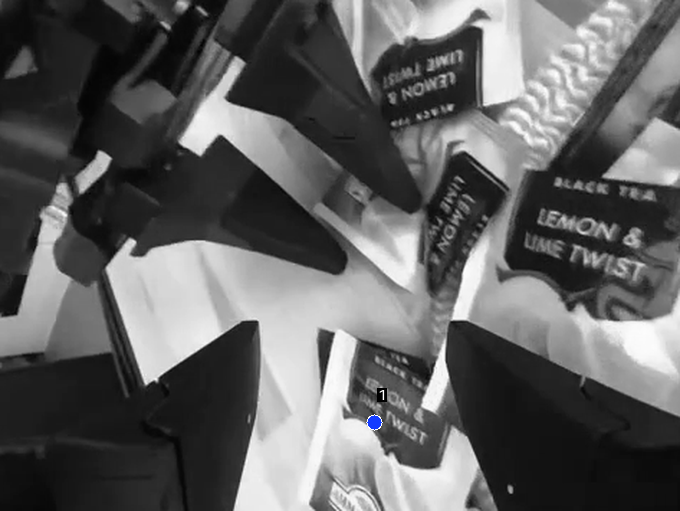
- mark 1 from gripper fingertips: 3 in.
